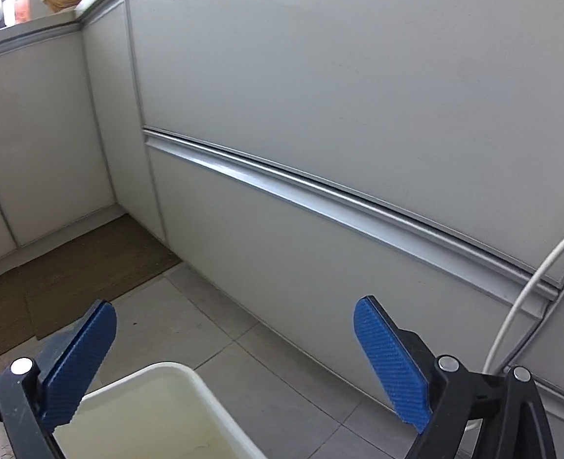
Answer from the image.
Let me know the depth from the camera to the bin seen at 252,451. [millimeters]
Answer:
222
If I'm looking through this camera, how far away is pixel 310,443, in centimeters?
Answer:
43.6
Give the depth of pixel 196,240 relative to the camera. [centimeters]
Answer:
61.5
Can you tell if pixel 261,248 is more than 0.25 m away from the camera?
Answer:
Yes.
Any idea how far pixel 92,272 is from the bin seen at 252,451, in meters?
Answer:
0.776
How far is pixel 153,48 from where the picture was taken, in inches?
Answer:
16.6
